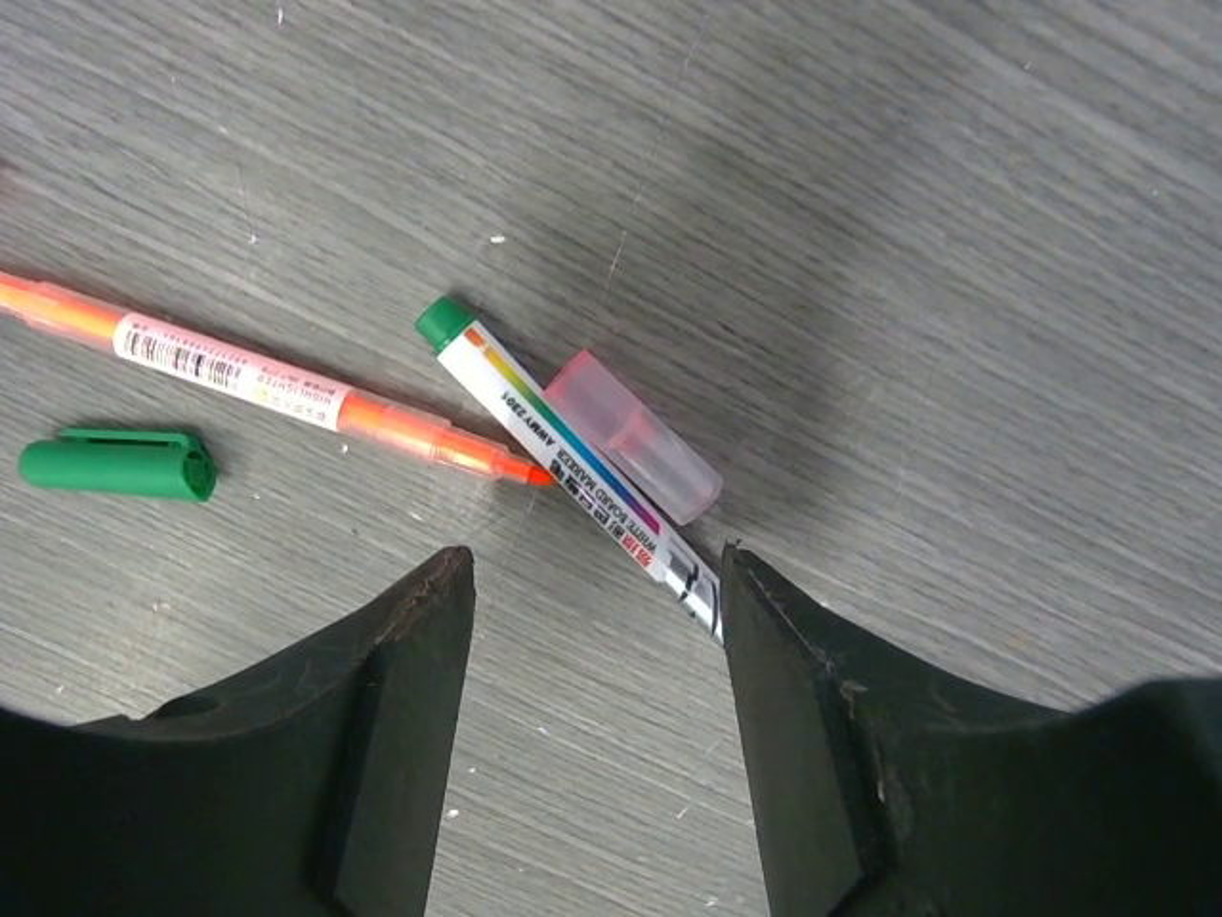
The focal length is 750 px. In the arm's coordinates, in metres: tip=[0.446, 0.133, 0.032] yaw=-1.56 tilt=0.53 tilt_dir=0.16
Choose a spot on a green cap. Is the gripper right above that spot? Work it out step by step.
Green cap: pixel (167, 467)
Going straight down, the gripper lands at: (597, 523)
Gap right in the picture ≈ -0.093 m
Gap up in the picture ≈ 0.013 m
Picture right, in the arm's axes = (cos(yaw), sin(yaw)) = (cos(-1.56), sin(-1.56)) = (0.011, -1.000)
Picture up, in the arm's axes = (-sin(yaw), cos(yaw)) = (1.000, 0.011)
Move = gap right × picture right + gap up × picture up = -0.093 × (0.011, -1.000) + 0.013 × (1.000, 0.011) = (0.012, 0.093) m
New position = tip + move = (0.446, 0.133) + (0.012, 0.093) = (0.458, 0.226) m
Distance to move = √(0.012² + 0.093²) = 0.094 m
Lined up (within 0.02 m)? 0.094 ≥ 0.02, so no
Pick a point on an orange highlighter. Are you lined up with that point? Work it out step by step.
Orange highlighter: pixel (149, 342)
Going straight down, the gripper lands at: (597, 523)
Gap right in the picture ≈ -0.090 m
Gap up in the picture ≈ 0.041 m
Picture right, in the arm's axes = (cos(yaw), sin(yaw)) = (cos(-1.56), sin(-1.56)) = (0.011, -1.000)
Picture up, in the arm's axes = (-sin(yaw), cos(yaw)) = (1.000, 0.011)
Move = gap right × picture right + gap up × picture up = -0.090 × (0.011, -1.000) + 0.041 × (1.000, 0.011) = (0.040, 0.090) m
New position = tip + move = (0.446, 0.133) + (0.040, 0.090) = (0.486, 0.223) m
Distance to move = √(0.040² + 0.090²) = 0.098 m
Lined up (within 0.02 m)? 0.098 ≥ 0.02, so no
